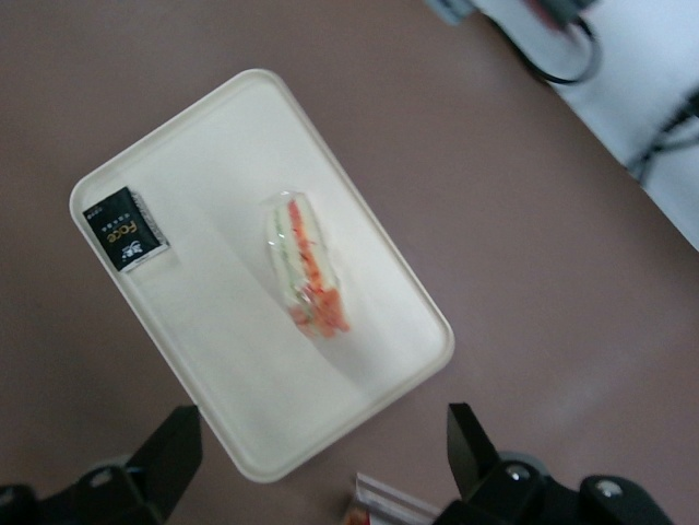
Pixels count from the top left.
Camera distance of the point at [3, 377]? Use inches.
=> around 17.4 inches
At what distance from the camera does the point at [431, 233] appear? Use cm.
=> around 45.8 centimeters
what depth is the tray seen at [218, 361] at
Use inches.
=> around 17.6 inches
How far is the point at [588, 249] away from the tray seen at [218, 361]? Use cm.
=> around 41.8 centimeters
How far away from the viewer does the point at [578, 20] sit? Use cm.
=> around 47.0 centimeters
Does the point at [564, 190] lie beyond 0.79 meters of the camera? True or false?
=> false
